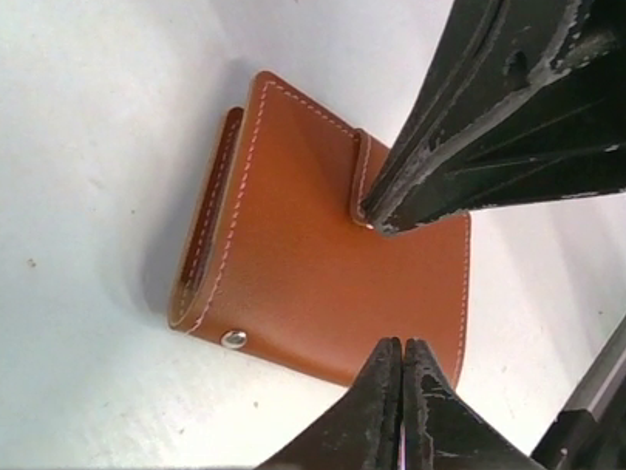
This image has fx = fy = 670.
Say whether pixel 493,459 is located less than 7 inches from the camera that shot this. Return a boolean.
True
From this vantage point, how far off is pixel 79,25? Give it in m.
0.185 metres
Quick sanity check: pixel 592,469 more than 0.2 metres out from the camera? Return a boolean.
True
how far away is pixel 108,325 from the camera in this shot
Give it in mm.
175 millimetres
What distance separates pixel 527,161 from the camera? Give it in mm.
179 millimetres
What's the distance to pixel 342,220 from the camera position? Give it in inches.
8.3 inches
